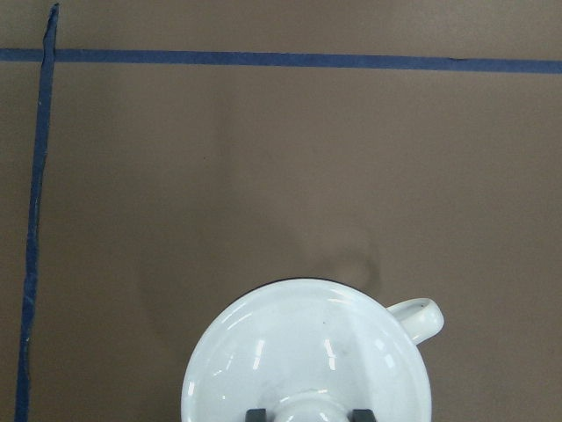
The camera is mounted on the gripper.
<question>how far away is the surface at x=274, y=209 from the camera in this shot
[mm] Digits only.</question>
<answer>291</answer>
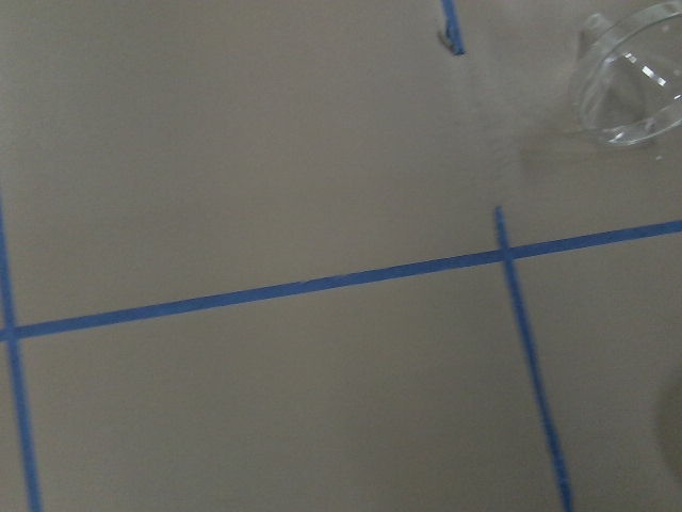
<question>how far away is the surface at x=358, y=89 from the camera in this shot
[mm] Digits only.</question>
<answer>423</answer>
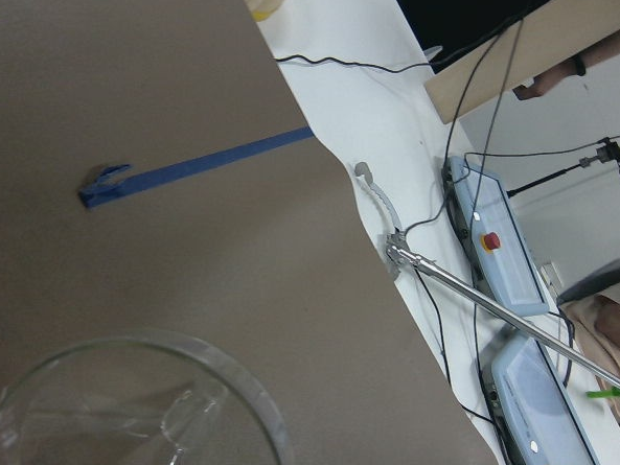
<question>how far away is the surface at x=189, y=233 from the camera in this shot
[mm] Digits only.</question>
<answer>287</answer>
